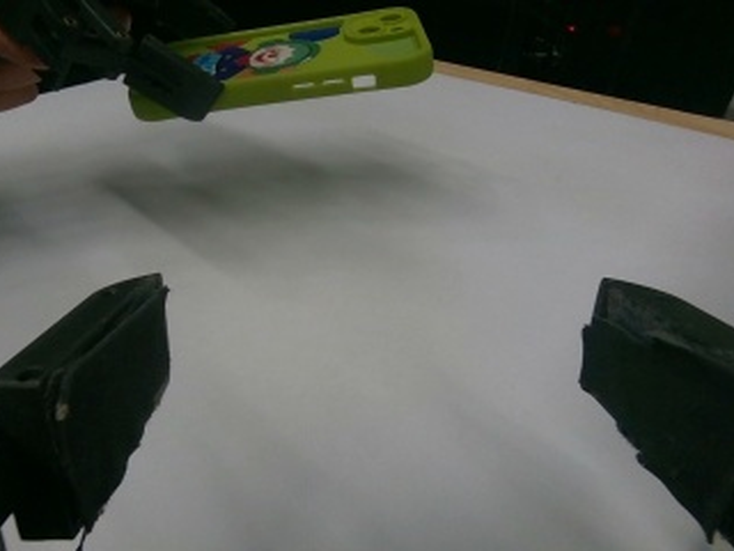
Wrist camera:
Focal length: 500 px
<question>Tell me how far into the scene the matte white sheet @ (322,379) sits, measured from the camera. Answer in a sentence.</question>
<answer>The camera sees the matte white sheet @ (322,379) at a depth of 19.7 cm.</answer>
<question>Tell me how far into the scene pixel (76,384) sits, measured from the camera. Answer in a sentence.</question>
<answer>The camera sees pixel (76,384) at a depth of 6.0 cm.</answer>
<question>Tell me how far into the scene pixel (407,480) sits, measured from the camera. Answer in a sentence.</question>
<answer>The camera sees pixel (407,480) at a depth of 16.5 cm.</answer>
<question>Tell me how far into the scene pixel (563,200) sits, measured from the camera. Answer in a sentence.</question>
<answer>The camera sees pixel (563,200) at a depth of 30.7 cm.</answer>
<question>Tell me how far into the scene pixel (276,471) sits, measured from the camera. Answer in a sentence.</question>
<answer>The camera sees pixel (276,471) at a depth of 16.6 cm.</answer>
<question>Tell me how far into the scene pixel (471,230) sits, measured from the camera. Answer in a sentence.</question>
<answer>The camera sees pixel (471,230) at a depth of 28.0 cm.</answer>
